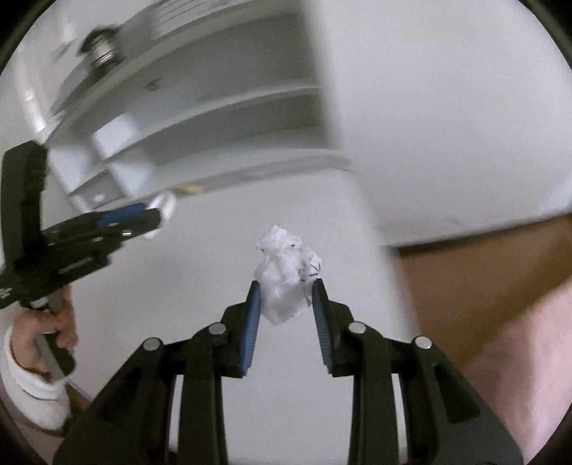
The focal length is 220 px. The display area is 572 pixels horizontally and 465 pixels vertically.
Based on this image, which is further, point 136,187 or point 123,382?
point 136,187

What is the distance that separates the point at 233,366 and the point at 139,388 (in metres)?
0.033

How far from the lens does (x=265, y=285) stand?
124 mm

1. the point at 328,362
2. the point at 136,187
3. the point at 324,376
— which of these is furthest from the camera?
the point at 136,187

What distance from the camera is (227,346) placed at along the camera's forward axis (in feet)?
0.235

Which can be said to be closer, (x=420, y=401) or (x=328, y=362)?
(x=420, y=401)

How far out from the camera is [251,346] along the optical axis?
81 mm

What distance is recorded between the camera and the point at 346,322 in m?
0.084

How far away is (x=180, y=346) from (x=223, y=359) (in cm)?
2.0

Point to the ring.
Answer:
(164, 209)

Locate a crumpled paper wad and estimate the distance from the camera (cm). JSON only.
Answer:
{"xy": [286, 282], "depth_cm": 12.4}

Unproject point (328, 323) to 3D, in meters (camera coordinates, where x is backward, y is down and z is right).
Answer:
(-0.081, 0.033, 0.016)

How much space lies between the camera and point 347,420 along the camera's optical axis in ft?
0.499

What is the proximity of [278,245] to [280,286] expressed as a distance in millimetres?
29

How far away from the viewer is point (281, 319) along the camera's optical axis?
0.425 ft

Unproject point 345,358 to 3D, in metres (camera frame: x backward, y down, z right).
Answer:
(-0.066, 0.041, 0.020)

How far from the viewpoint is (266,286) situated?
4.88 inches

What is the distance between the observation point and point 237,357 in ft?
0.217

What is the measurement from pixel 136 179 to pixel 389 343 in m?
0.636
